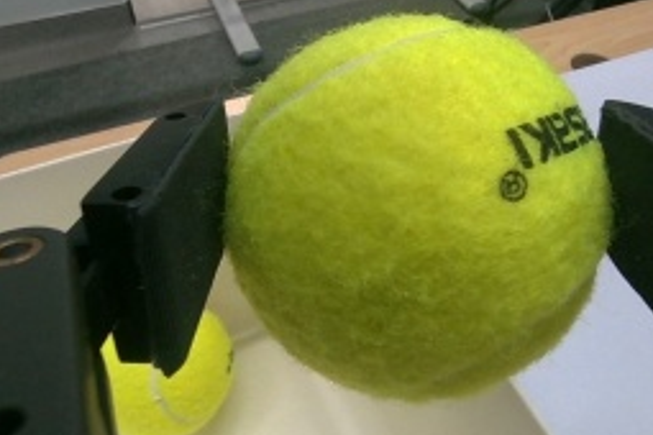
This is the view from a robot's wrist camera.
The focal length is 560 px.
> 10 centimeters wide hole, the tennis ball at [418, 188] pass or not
yes
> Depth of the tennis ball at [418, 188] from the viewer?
approx. 8.3 centimeters
